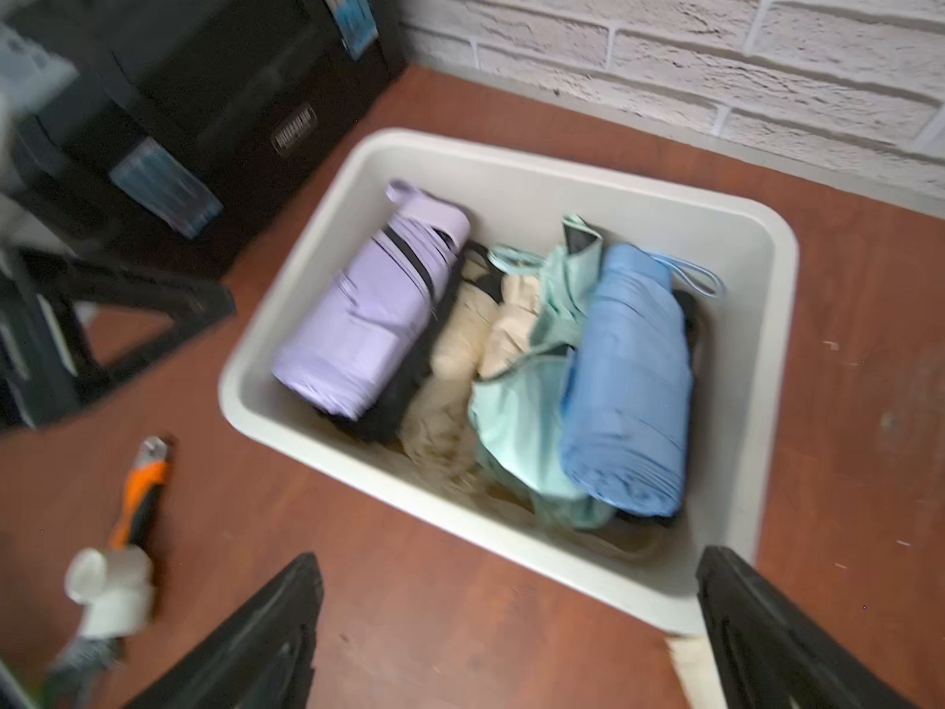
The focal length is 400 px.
<question>Splitting the picture with one vertical line so the beige umbrella seen at x=459, y=351 and the blue umbrella seen at x=629, y=379 land on different sides, which side gets the blue umbrella seen at x=629, y=379: left or right?</question>
<answer>Right.</answer>
<question>Coming at the lilac umbrella seen at x=374, y=314 from the side nearest the gripper: is that from the right or left in the image?</question>
<answer>Right.</answer>
<question>Does reaching the mint umbrella seen at x=521, y=410 with the camera take a longer move than reaching the beige umbrella seen at x=459, y=351?</question>
<answer>No.</answer>
<question>Asked to hand over the right-hand one of the two as seen in the picture, which would you give, the mint umbrella seen at x=521, y=410 or the lilac umbrella seen at x=374, y=314?</question>
<answer>The mint umbrella.</answer>
<question>If the blue umbrella seen at x=629, y=379 tows the beige umbrella seen at x=459, y=351 behind it, which way is the pair heading in the image, left or right?</question>
<answer>Right.</answer>
<question>Suppose someone insists the beige umbrella seen at x=459, y=351 is not closer to the camera than the mint umbrella seen at x=521, y=410. Are they right or wrong?</question>
<answer>Right.</answer>
